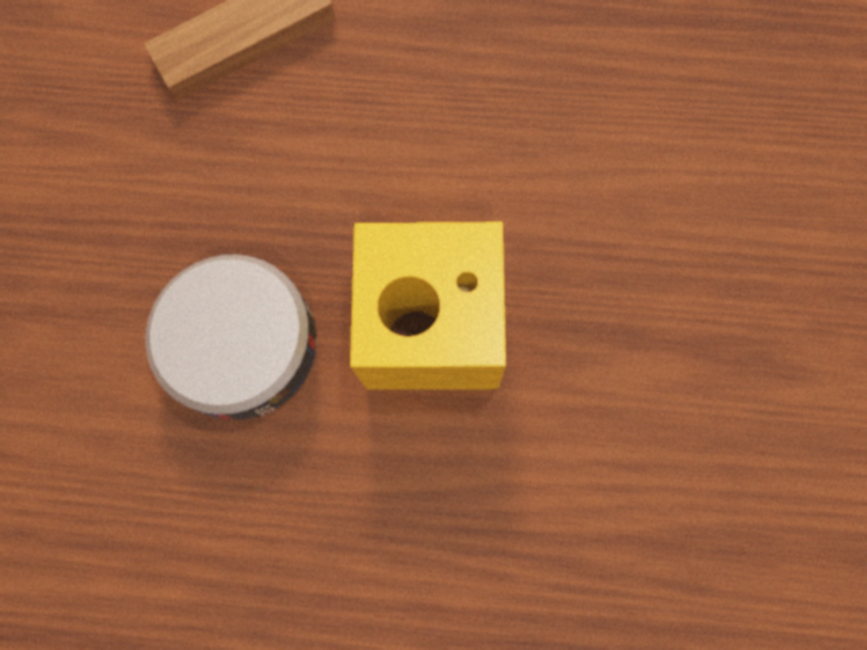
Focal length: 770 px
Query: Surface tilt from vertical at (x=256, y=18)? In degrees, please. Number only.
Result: 90
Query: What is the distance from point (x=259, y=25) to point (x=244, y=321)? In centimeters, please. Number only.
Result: 19.0
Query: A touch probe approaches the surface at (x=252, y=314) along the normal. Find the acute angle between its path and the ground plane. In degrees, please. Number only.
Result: 90
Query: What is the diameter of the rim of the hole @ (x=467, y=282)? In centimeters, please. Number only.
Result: 1.1
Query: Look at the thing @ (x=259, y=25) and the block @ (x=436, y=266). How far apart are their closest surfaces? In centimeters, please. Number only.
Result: 15.2
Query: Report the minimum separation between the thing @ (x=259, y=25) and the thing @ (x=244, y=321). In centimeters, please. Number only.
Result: 11.7
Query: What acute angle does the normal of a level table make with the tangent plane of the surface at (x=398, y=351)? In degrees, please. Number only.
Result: 90
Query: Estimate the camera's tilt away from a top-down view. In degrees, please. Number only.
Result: 14
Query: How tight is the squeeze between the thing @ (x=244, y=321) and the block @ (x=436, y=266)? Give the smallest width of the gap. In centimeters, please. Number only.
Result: 2.8
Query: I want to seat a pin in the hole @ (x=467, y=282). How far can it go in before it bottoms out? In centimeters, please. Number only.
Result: 1.8
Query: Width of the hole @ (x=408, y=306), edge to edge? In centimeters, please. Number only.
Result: 3.0
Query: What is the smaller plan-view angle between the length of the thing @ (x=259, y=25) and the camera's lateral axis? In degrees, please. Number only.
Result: 30
